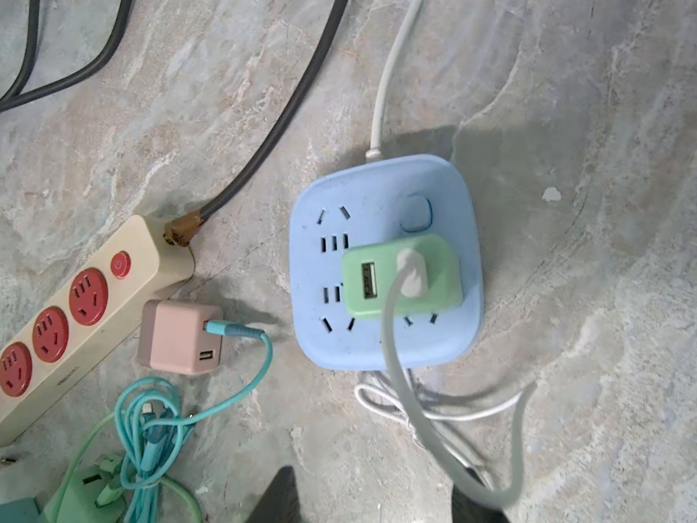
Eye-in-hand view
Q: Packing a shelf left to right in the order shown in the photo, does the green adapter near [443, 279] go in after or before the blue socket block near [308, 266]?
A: after
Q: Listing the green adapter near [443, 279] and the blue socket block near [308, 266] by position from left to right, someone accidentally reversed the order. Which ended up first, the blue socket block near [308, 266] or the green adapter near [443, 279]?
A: the green adapter
